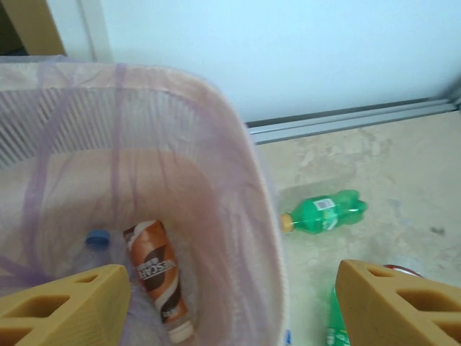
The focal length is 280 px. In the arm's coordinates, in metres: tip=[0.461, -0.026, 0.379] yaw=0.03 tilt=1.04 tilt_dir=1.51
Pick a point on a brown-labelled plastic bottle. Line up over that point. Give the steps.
Brown-labelled plastic bottle: at (155, 277)
Spot straight below the gripper: (189, 333)
Offset right in the picture: about -0.049 m
Offset up in the picture: about 0.062 m
Picture right, in the arm's axes = (cos(yaw), sin(yaw)) = (cos(0.03), sin(0.03)) = (1.000, 0.030)
Picture up, in the arm's axes = (-sin(yaw), cos(yaw)) = (-0.030, 1.000)
Move = offset right * picture right + offset up * picture up = -0.049 * (1.000, 0.030) + 0.062 * (-0.030, 1.000) = (-0.051, 0.061) m
New position = tip + move = (0.461, -0.026) + (-0.051, 0.061) = (0.410, 0.035) m
Distance to move = sqrt((-0.051)^2 + 0.061^2) = 0.080 m
Lined up before moving (within 0.02 m)? 0.080 >= 0.02, so no
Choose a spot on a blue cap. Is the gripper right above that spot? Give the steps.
Blue cap: at (97, 238)
Spot straight below the gripper: (189, 333)
Offset right in the picture: about -0.144 m
Offset up in the picture: about 0.120 m
Picture right, in the arm's axes = (cos(yaw), sin(yaw)) = (cos(0.03), sin(0.03)) = (1.000, 0.030)
Picture up, in the arm's axes = (-sin(yaw), cos(yaw)) = (-0.030, 1.000)
Move = offset right * picture right + offset up * picture up = -0.144 * (1.000, 0.030) + 0.120 * (-0.030, 1.000) = (-0.148, 0.116) m
New position = tip + move = (0.461, -0.026) + (-0.148, 0.116) = (0.313, 0.090) m
Distance to move = sqrt((-0.148)^2 + 0.116^2) = 0.188 m
Lined up (within 0.02 m)? 0.188 >= 0.02, so no
